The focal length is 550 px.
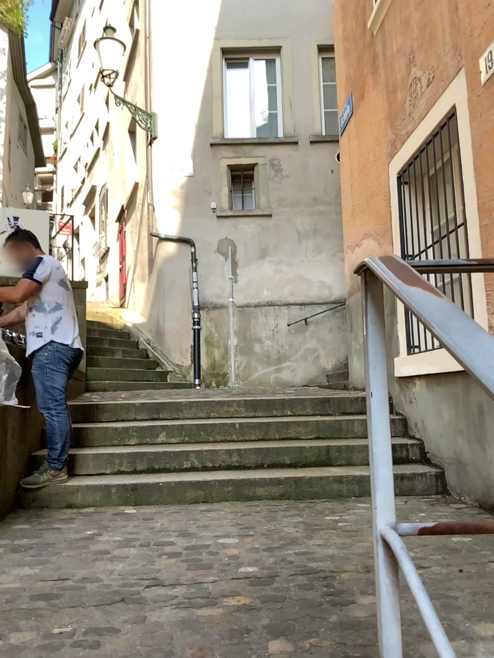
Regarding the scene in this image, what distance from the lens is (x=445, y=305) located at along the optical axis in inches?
25.1

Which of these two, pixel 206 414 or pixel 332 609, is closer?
pixel 332 609

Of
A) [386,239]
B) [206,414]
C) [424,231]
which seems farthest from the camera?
[386,239]

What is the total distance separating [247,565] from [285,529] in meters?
0.54

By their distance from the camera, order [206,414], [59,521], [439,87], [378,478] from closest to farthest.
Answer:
1. [378,478]
2. [59,521]
3. [439,87]
4. [206,414]

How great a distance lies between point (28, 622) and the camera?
1.67m

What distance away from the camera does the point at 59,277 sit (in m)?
3.49

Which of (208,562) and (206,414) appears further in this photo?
(206,414)

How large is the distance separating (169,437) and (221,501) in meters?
0.91

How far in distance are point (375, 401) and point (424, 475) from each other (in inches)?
114

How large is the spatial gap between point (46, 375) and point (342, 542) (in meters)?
2.05

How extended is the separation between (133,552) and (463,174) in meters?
2.60

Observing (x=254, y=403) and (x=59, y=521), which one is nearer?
(x=59, y=521)

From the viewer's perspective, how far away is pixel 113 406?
434 cm

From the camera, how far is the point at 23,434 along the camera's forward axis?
335 cm

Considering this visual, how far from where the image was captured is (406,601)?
4.40 feet

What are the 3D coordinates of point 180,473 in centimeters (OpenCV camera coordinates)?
(-45, 97, 367)

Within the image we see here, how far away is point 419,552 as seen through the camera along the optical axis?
89.0 inches

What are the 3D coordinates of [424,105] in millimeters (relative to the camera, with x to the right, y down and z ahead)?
(1181, -1485, 3672)

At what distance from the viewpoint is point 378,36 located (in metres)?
4.57

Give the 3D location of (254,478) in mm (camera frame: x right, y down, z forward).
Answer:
(43, 981, 3564)

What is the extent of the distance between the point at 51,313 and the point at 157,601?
7.03 ft

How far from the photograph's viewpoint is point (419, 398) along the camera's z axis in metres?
3.82
